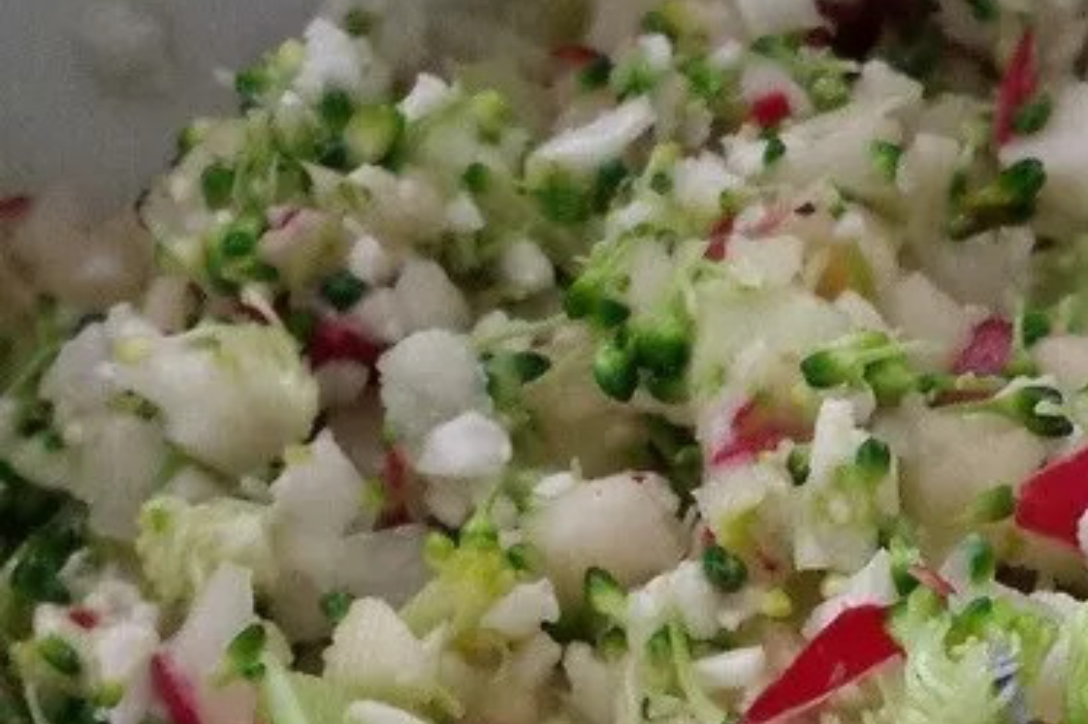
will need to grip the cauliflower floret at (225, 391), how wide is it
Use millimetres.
about 9 millimetres

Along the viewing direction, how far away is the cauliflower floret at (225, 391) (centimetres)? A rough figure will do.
about 24 centimetres

